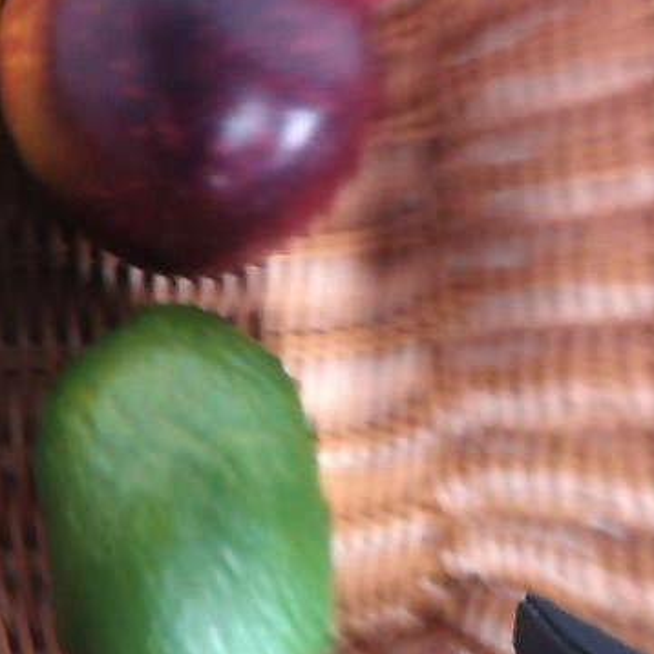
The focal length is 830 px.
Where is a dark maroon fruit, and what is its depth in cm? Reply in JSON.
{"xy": [189, 117], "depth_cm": 12.3}
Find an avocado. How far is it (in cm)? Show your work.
Location: (176, 459)
Edges: (47, 548), (326, 511)
Size in pixels = √((326 − 47)² + (548 − 511)²) = 281 px
Physical size ≈ 5.0 cm
Depth = focal length × physical size / size in pixels = 830 × 5.0 / 281 = 14.8 cm
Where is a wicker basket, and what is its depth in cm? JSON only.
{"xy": [505, 324], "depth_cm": 18.0}
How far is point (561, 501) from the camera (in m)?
0.175
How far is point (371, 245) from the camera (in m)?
0.192
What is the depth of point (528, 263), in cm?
17.4
